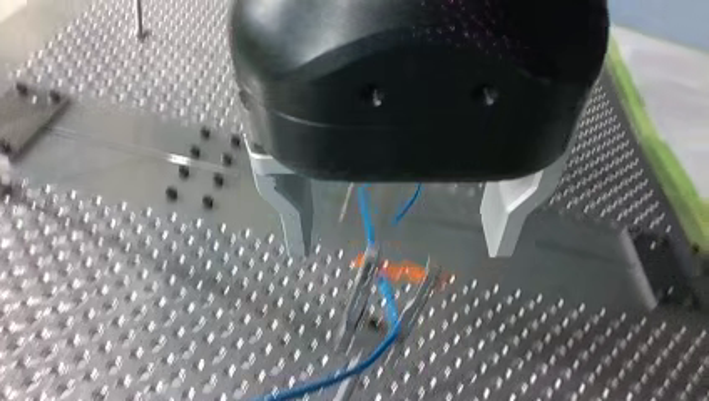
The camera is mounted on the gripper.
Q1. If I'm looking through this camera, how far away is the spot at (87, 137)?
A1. 46.0 cm.

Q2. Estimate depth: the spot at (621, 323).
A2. 44.8 cm.

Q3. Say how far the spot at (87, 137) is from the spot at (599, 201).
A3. 53.0 cm.

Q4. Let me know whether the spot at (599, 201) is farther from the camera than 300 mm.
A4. Yep.

